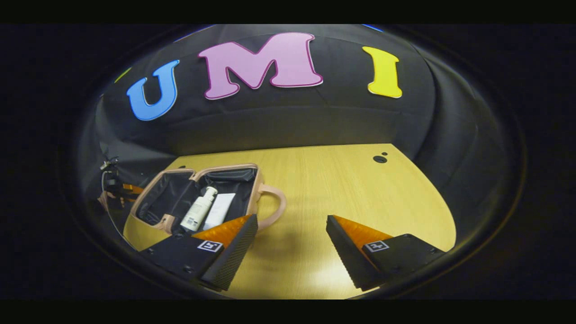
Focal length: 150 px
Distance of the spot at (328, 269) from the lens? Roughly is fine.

0.19 m.

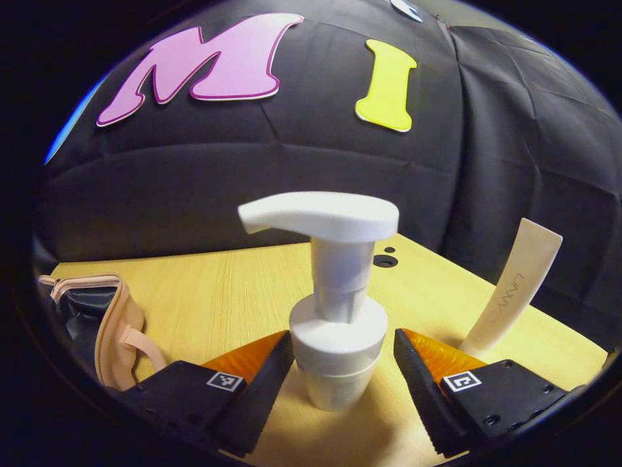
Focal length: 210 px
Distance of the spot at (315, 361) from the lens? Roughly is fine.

0.08 m.

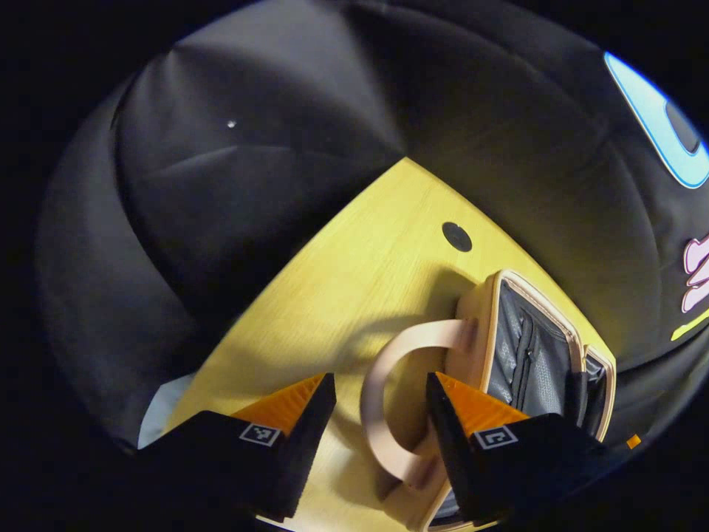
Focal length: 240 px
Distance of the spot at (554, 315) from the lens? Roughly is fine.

0.21 m.

